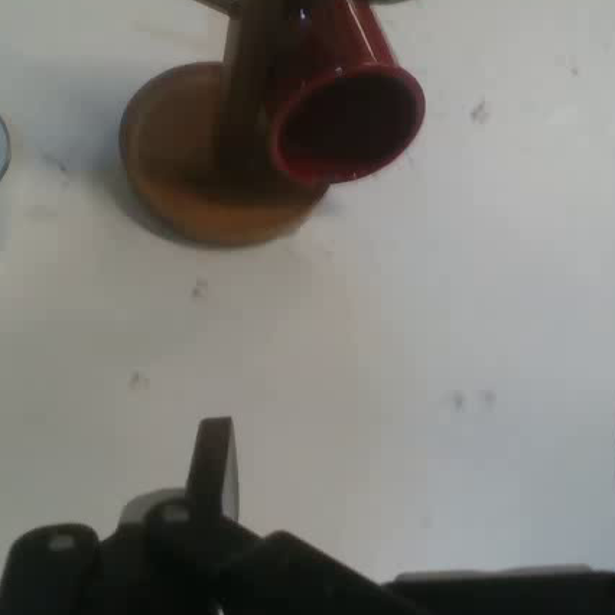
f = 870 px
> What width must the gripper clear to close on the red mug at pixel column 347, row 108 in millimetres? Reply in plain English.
The width of the red mug at pixel column 347, row 108 is 94mm.
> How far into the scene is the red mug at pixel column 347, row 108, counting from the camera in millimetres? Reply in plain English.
Looking through the camera, the red mug at pixel column 347, row 108 is about 585mm away.
